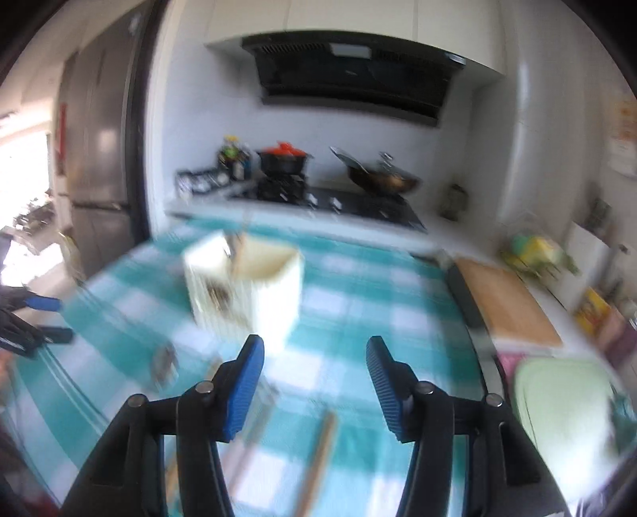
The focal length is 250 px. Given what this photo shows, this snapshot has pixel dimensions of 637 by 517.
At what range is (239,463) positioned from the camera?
205mm

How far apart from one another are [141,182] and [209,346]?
2.566 feet

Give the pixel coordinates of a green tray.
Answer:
(565,402)

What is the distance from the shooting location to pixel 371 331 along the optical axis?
0.425 m

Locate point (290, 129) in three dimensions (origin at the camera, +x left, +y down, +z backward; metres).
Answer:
(0.126, -0.769, -1.124)

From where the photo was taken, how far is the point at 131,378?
265 mm

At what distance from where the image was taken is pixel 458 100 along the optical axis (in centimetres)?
84.8

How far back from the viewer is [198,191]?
912mm

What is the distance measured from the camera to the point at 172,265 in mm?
536

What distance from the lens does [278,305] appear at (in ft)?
1.065

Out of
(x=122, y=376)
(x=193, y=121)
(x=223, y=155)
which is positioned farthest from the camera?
(x=223, y=155)

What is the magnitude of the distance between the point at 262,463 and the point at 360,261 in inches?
21.36

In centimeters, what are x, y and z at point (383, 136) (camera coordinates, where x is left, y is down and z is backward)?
(-34.6, -69.4, -105.0)

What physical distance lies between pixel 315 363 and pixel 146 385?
26.0 centimetres

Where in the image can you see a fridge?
(99, 158)

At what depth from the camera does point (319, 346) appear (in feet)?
1.259

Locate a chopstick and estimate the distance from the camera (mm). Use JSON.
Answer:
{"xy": [318, 457], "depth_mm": 226}

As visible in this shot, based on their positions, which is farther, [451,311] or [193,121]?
[193,121]

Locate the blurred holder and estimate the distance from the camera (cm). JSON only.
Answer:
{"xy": [247, 286], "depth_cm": 29.8}

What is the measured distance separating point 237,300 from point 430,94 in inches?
44.47

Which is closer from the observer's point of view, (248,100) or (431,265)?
(431,265)
